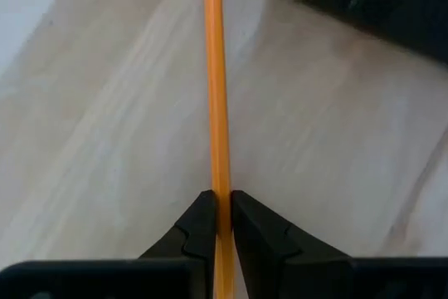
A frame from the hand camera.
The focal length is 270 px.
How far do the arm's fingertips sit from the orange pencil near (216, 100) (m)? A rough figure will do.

Close to 0.04 m.

